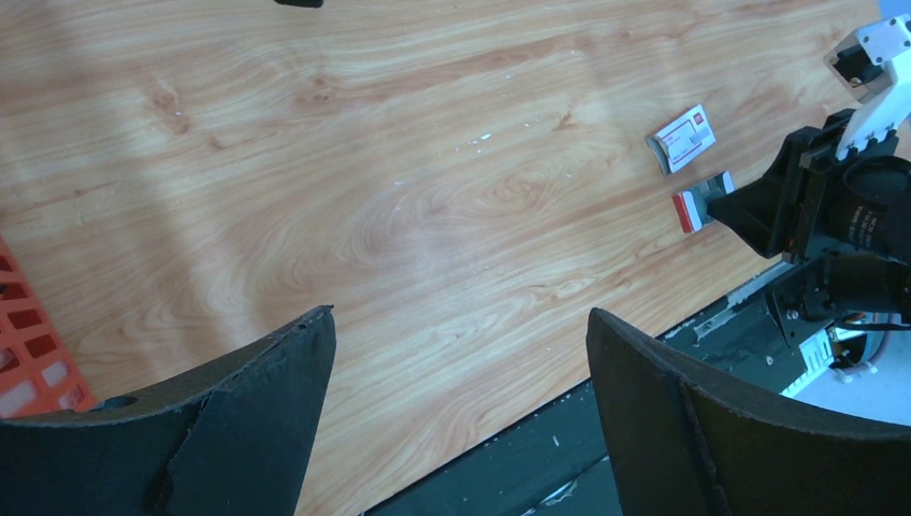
The distance between the lens and the red basket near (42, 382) is 0.20 m.
Measured sideways from the fingers, the position of the red basket is 0.19 m to the left.
